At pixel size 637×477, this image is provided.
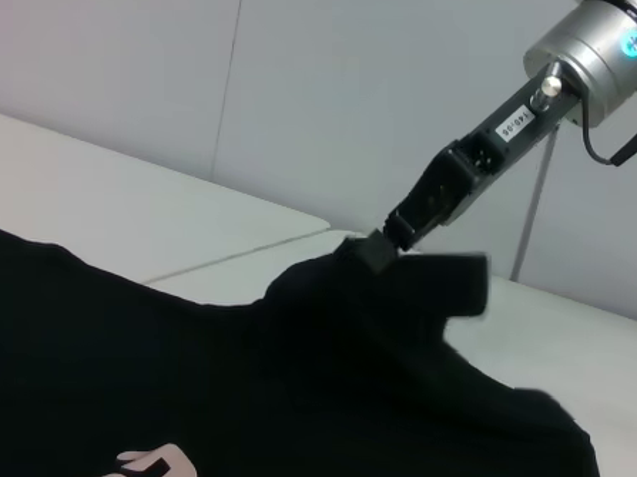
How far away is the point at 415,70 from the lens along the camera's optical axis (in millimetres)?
870

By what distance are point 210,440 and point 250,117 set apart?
1.891 ft

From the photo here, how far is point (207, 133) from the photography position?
99.2 cm

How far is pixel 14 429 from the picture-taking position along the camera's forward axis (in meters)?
0.413

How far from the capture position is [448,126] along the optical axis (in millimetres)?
866

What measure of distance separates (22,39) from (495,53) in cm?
59.8

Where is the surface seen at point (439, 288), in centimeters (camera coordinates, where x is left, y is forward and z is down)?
(-7.2, 51.7, 3.0)

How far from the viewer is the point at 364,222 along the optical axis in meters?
0.927

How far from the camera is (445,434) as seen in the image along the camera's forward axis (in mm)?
490

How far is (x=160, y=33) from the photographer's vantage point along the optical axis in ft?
3.263

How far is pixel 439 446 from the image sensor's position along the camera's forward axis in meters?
0.477

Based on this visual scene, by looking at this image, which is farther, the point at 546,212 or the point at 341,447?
the point at 546,212

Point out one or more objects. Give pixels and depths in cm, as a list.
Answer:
- pale wall (163,44): 99.6 cm
- shirt (91,370): 48.4 cm

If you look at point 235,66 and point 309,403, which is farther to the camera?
point 235,66

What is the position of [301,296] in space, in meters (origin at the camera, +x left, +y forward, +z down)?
(0.011, 0.542, 0.037)

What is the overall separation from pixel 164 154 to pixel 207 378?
562 millimetres

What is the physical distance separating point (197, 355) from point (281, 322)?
0.196ft
